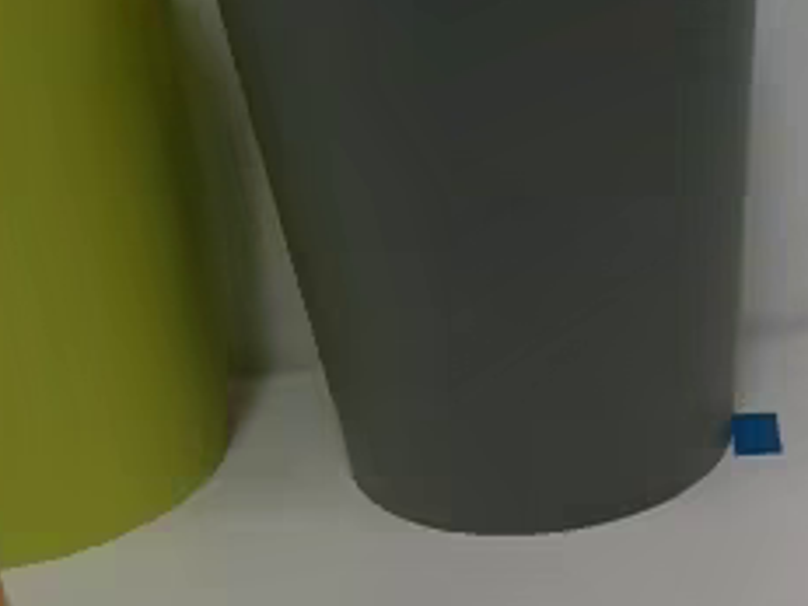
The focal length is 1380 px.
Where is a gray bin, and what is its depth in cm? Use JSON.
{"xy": [505, 159], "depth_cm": 43.1}
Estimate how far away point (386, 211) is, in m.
0.447
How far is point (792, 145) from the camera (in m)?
0.625
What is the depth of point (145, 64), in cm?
48.6
